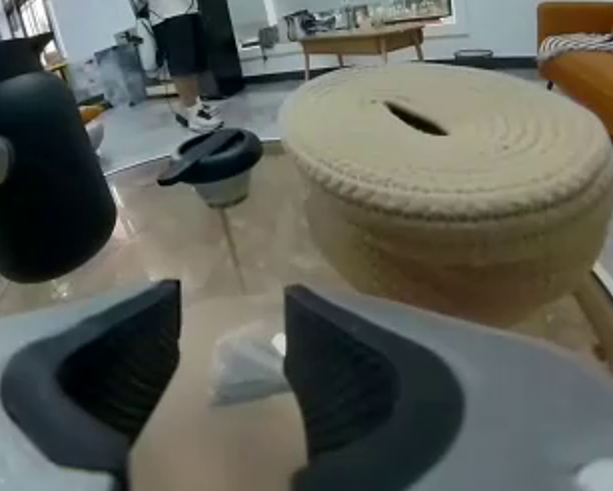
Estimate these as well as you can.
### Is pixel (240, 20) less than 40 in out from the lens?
No.

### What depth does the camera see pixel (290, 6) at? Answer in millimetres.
2357 mm.

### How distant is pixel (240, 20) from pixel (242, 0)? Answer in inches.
8.9 in.

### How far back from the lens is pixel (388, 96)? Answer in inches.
7.2 in.

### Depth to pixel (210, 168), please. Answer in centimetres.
23.9 cm.

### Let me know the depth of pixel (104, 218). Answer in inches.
9.4 in.

